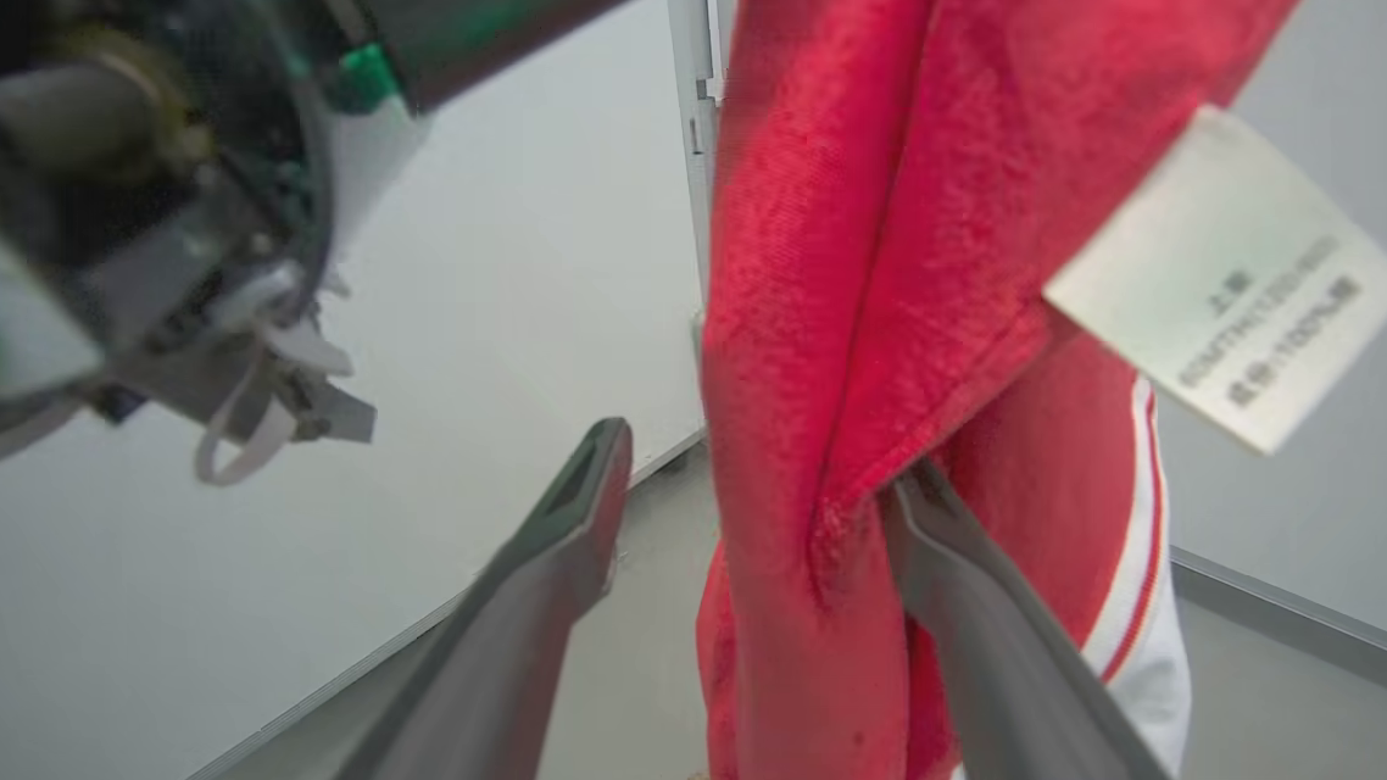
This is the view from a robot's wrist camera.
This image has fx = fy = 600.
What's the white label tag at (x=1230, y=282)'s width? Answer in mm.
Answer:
Roughly 28 mm.
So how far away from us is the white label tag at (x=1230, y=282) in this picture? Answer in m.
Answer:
Roughly 0.064 m.
